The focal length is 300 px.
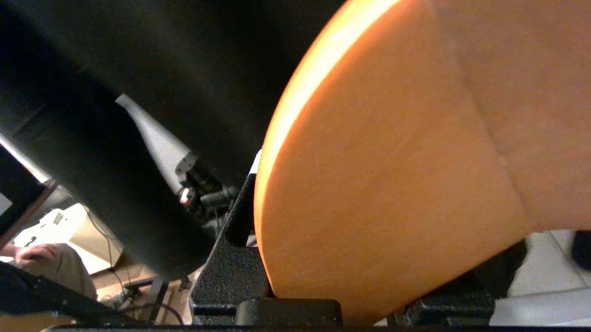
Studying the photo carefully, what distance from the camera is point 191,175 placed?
1.786ft
